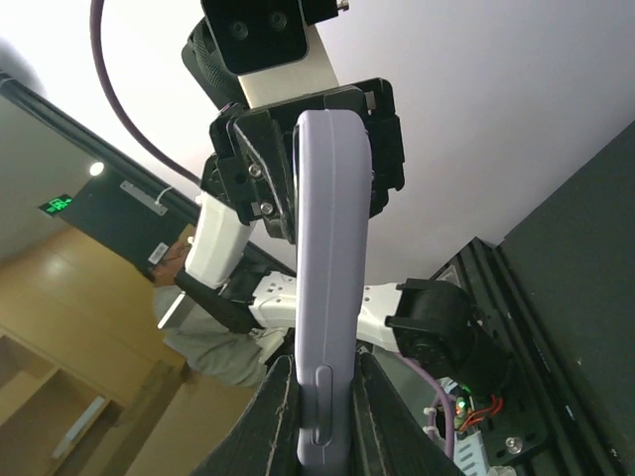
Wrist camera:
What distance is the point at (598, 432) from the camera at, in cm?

33cm

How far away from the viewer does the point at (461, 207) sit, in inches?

27in

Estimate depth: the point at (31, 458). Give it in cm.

285cm

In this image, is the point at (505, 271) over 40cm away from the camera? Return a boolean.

true

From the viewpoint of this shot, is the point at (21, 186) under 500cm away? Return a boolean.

true

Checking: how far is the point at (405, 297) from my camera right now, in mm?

427mm

